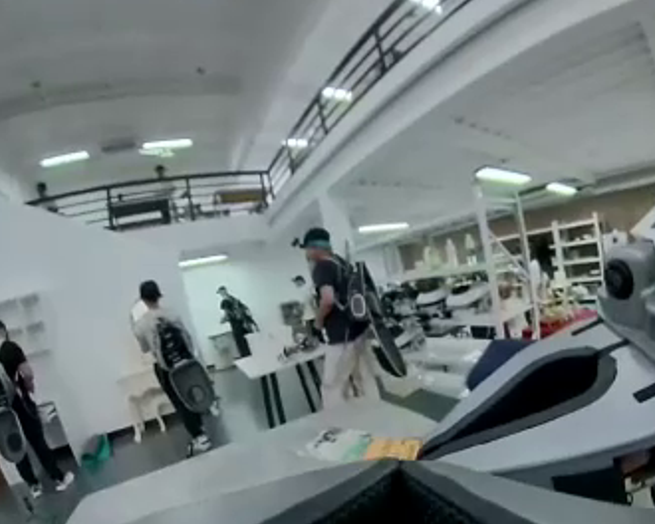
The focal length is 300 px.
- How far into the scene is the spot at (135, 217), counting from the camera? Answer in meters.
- 4.97 m.
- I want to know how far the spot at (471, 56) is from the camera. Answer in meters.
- 1.75 m.
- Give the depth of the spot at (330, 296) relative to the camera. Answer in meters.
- 1.91 m.
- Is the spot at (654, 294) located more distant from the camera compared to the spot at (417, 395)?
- No.
